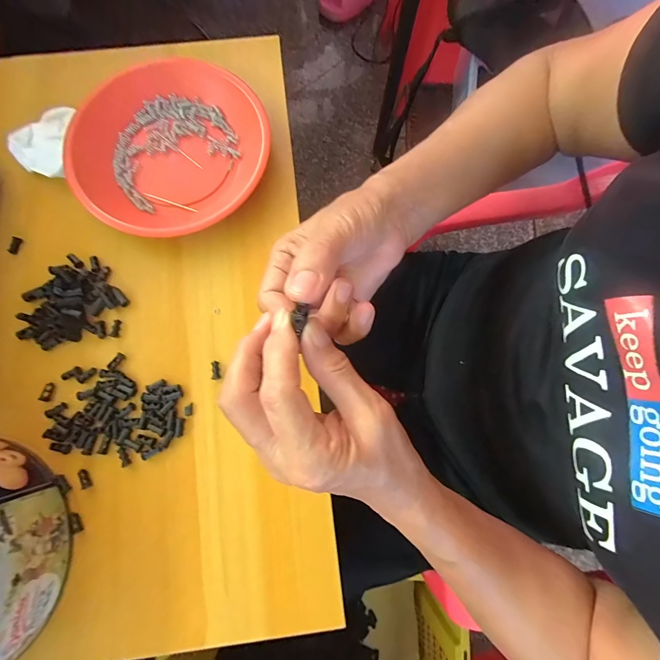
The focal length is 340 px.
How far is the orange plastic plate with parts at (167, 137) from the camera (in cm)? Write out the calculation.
Opposite edges: (64, 145), (271, 145)
True size: about 21.2 cm
Size in pixels = 271 - 64 = 207 px
Distance = focal length * true size / size in pixels = 340 * 21.2 / 207 = 34.8 cm
